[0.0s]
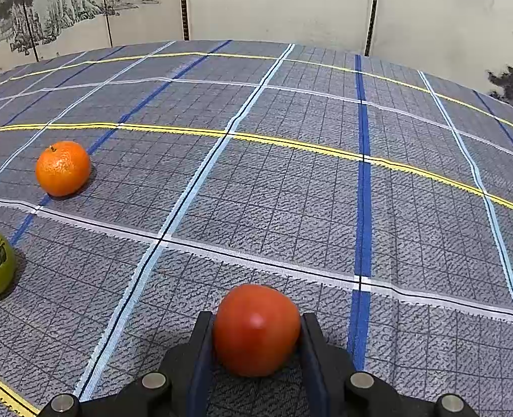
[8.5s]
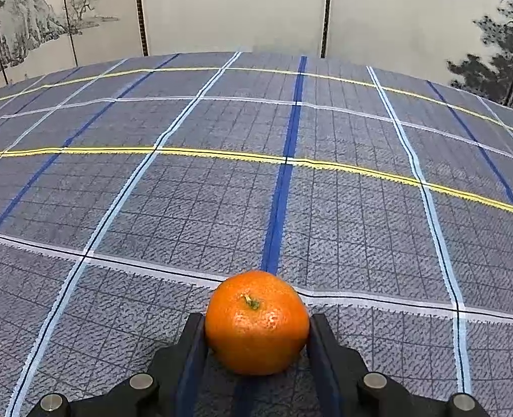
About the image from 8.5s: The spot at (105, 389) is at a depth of 0.103 m.
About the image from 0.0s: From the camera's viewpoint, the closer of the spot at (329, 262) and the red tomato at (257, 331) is the red tomato at (257, 331).
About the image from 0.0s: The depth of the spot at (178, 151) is 0.216 m.
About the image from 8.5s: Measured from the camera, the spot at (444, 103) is 0.353 m away.
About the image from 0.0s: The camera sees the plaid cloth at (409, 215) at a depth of 0.173 m.
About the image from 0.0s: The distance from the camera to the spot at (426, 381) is 0.101 m.
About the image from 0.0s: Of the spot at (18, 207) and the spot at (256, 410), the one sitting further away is the spot at (18, 207).
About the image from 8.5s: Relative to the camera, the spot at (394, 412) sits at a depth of 0.056 m.
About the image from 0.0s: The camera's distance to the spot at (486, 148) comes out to 0.250 m.
